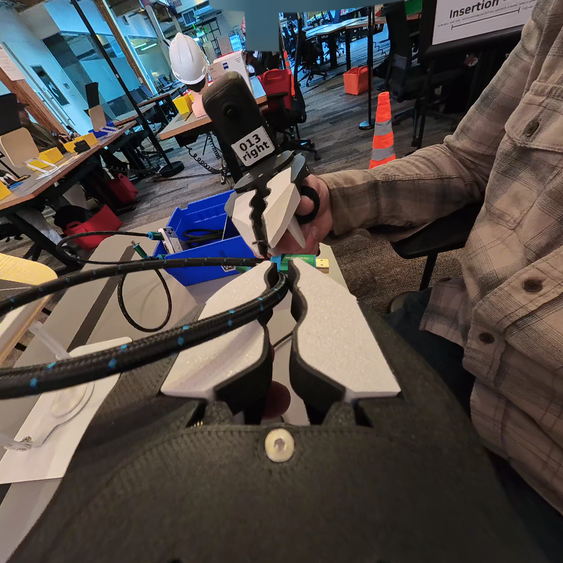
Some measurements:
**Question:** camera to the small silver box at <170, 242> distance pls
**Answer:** Approx. 518 mm.

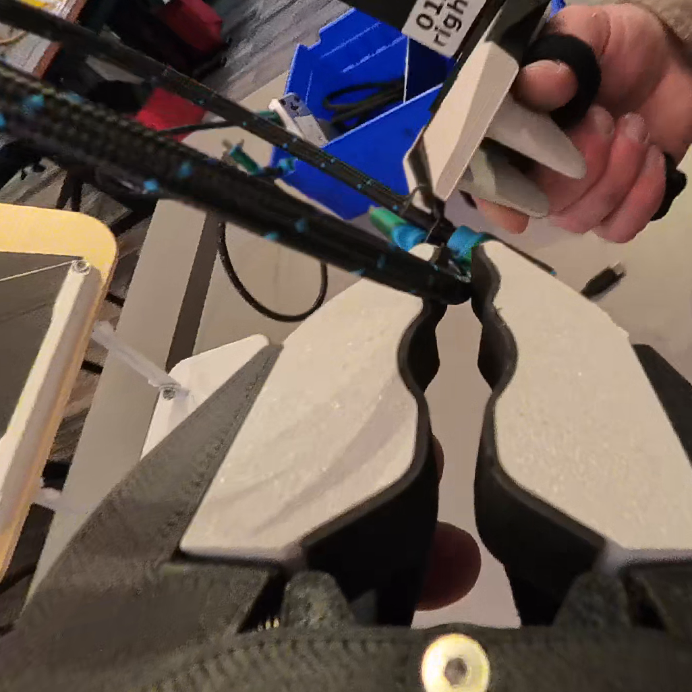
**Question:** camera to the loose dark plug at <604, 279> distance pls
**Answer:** Approx. 357 mm.

